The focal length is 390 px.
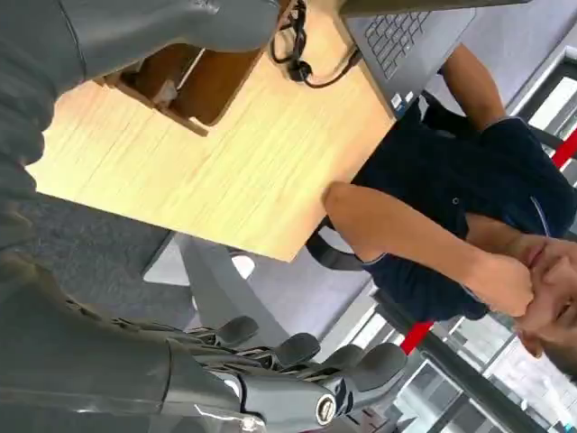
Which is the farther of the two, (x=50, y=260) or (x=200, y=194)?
(x=50, y=260)

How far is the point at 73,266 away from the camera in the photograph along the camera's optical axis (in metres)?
1.310

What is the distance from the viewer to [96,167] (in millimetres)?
347

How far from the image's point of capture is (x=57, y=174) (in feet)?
1.073

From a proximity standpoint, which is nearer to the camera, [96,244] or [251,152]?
[251,152]

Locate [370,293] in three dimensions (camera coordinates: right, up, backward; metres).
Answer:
(0.713, -0.672, -3.379)

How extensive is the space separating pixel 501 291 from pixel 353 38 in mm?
388

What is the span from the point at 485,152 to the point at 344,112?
14.07 inches

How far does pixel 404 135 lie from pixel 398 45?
0.281 m

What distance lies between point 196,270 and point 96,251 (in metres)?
0.337

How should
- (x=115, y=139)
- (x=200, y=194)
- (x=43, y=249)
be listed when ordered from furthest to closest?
(x=43, y=249), (x=200, y=194), (x=115, y=139)

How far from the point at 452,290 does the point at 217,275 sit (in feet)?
3.028

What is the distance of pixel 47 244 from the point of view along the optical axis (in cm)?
120.1

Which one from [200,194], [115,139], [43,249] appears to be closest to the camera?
[115,139]

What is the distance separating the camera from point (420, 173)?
2.404 ft

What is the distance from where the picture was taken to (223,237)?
0.524m

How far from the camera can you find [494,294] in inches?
20.99

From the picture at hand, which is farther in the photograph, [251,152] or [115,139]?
[251,152]

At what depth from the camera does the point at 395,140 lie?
30.19 inches

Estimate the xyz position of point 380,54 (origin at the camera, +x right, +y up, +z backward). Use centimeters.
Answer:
(11.9, 20.8, -49.7)

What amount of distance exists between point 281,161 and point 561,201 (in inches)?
20.34

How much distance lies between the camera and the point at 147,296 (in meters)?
1.629

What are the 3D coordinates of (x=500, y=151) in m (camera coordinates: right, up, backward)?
(0.407, 0.125, -0.734)
